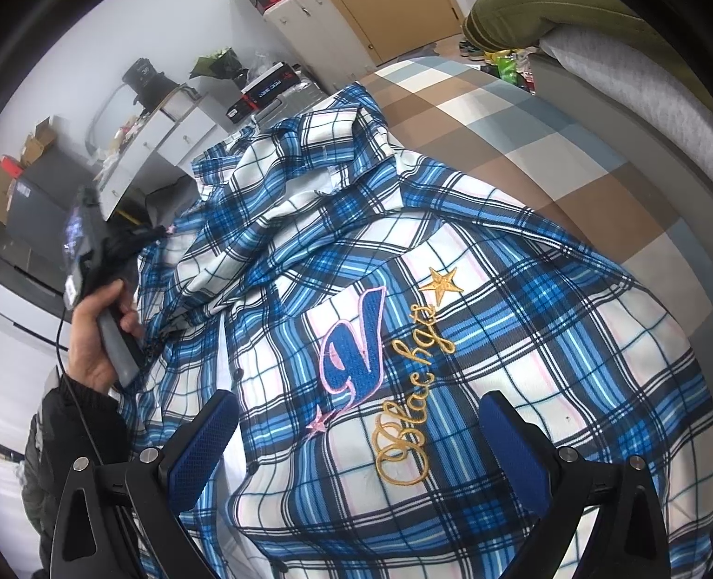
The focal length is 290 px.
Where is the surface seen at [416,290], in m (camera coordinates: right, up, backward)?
(0.036, 0.000, -0.167)

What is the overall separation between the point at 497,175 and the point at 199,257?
0.897ft

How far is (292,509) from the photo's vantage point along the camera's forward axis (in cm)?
11.5

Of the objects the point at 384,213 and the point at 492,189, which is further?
the point at 384,213

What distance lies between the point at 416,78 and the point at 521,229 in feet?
1.03

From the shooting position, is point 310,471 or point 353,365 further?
point 353,365

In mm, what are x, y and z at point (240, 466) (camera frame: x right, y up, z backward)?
(-88, -131, -170)

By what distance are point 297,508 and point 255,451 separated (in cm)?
7.2

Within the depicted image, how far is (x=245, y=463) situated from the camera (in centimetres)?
17.0

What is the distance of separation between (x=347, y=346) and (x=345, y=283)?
0.04m

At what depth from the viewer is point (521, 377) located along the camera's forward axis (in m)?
0.12

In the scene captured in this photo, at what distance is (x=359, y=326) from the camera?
0.577 ft

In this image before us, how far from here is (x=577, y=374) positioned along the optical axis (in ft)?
0.33

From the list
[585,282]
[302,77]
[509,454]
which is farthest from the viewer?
[302,77]

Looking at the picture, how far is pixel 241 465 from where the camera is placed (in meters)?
0.17

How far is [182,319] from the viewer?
0.28 metres

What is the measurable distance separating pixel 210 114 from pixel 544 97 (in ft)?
4.79

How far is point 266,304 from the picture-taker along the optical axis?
0.23m

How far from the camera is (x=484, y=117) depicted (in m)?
0.21

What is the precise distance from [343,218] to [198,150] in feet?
4.74

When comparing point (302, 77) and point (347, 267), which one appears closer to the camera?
point (347, 267)

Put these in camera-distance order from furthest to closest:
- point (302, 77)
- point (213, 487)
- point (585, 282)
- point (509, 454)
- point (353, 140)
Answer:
point (302, 77) > point (353, 140) > point (213, 487) > point (585, 282) > point (509, 454)

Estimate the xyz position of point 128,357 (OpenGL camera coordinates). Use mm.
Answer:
(-252, -70, -235)
